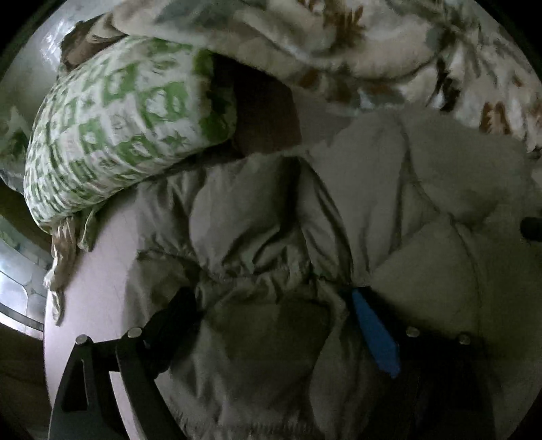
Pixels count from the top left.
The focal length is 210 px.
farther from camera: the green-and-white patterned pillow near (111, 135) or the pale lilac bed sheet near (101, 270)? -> Probably the pale lilac bed sheet.
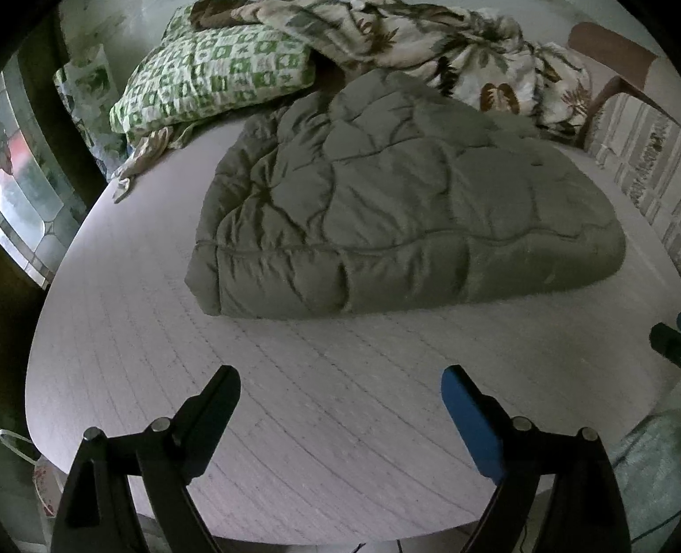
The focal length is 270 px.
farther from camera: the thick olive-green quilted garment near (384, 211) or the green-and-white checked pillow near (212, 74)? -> Probably the green-and-white checked pillow.
